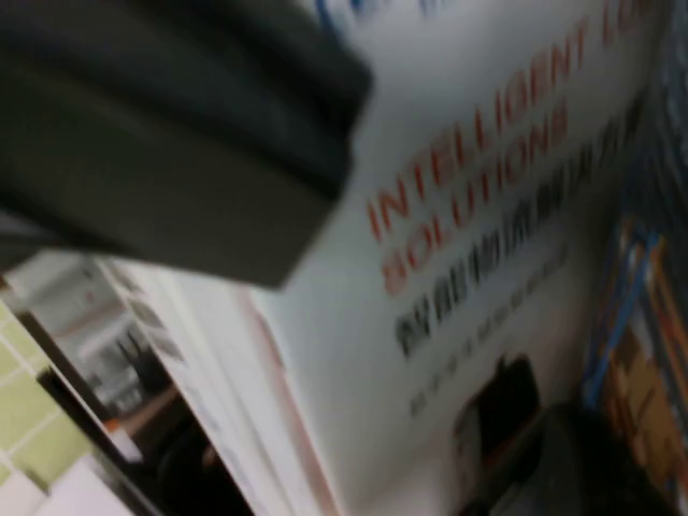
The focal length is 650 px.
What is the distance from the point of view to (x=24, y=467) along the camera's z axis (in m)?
0.354

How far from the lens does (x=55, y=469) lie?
1.149ft

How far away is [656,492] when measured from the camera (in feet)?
0.278

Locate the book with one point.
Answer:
(461, 246)
